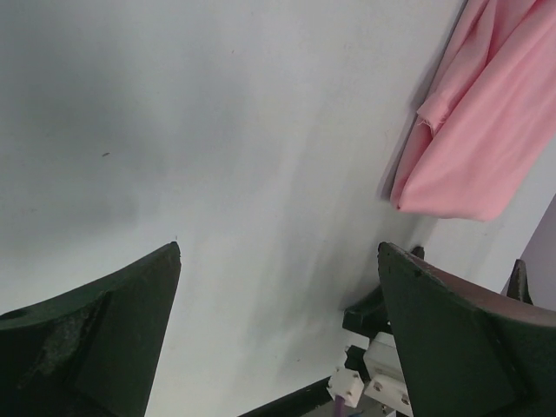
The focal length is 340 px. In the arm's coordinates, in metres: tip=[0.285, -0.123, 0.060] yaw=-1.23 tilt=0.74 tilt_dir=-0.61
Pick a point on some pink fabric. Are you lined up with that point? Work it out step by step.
Pink fabric: pixel (483, 128)
Going straight down, the gripper lands at: (220, 206)
Error right in the picture ≈ 0.235 m
Error up in the picture ≈ 0.011 m
Picture right, in the arm's axes = (cos(yaw), sin(yaw)) = (cos(-1.23), sin(-1.23)) = (0.334, -0.942)
Picture up, in the arm's axes = (-sin(yaw), cos(yaw)) = (0.942, 0.334)
Move = error right × picture right + error up × picture up = 0.235 × (0.334, -0.942) + 0.011 × (0.942, 0.334) = (0.089, -0.218) m
Target = tip + move = (0.285, -0.123) + (0.089, -0.218) = (0.374, -0.341) m
Length of the move = √(0.089² + (-0.218)²) = 0.235 m
Lined up (within 0.02 m)? 0.235 ≥ 0.02, so no
